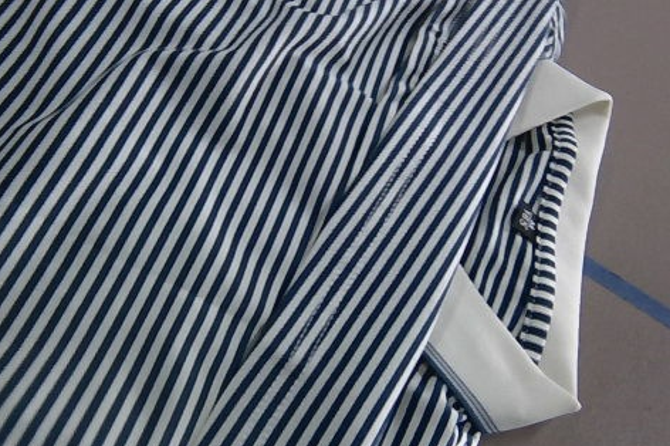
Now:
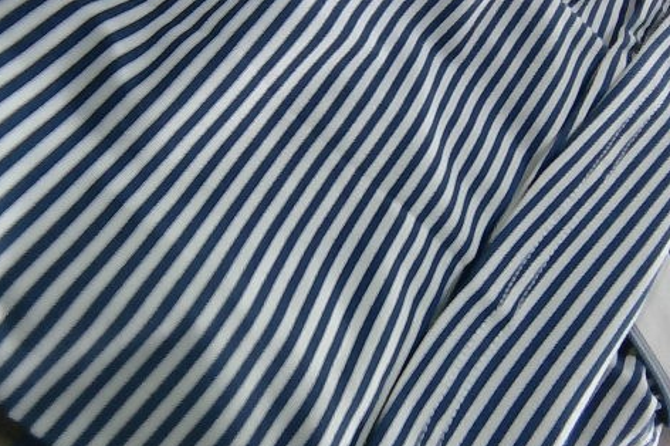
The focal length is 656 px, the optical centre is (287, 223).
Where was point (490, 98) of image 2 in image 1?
[272, 174]
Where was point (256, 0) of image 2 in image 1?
[21, 149]
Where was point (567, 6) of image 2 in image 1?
[332, 76]
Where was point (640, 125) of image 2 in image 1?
[416, 165]
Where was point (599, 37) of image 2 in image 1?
[370, 95]
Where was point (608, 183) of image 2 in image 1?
[388, 226]
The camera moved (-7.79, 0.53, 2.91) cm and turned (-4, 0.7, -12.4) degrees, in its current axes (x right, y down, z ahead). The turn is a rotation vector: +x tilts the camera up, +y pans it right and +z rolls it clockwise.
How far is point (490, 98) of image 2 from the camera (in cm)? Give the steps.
In image 1: (272, 174)
Lens distortion: small
Corrected for the turn = (272, 174) rotated by (4, -0.7, 12.4) degrees = (280, 125)
Shift in x = 280 - 490 = -210 px
Pixels from centre = 280 - 287 = -7 px
Depth = (focal length * move right - pixels from centre * move ahead) / shift = (656 * (-7.79) - (-7) * 2.91) / (-210) = (-5110.24 - (-20.37)) / (-210) = -5089.87 / (-210) = 24.2 cm
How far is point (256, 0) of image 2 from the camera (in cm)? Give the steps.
In image 1: (21, 149)
Lens distortion: small
Corrected for the turn = (21, 149) rotated by (4, -0.7, 12.4) degrees = (36, 44)
Shift in x = 36 - 256 = -220 px
Pixels from centre = 36 - 287 = -251 px
Depth = (focal length * move right - pixels from centre * move ahead) / shift = (656 * (-7.79) - (-251) * 2.91) / (-220) = (-5110.24 - (-730.41)) / (-220) = -4379.83 / (-220) = 19.9 cm
